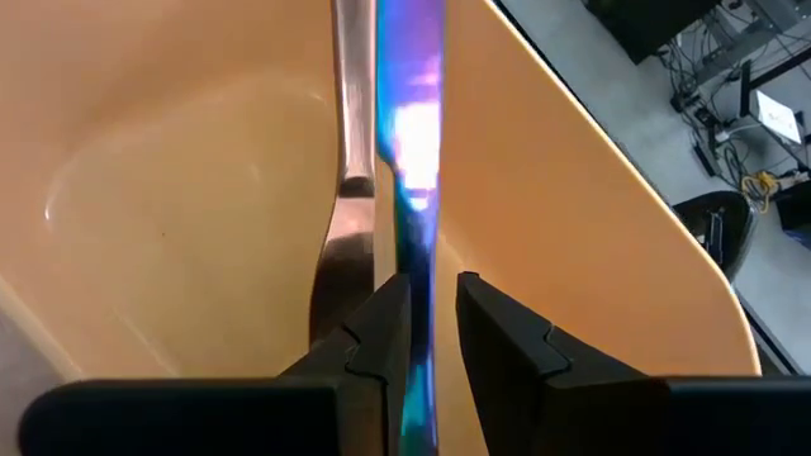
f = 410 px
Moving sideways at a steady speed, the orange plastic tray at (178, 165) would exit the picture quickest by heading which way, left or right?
Left.

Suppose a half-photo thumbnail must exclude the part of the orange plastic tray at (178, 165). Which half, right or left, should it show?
Right.

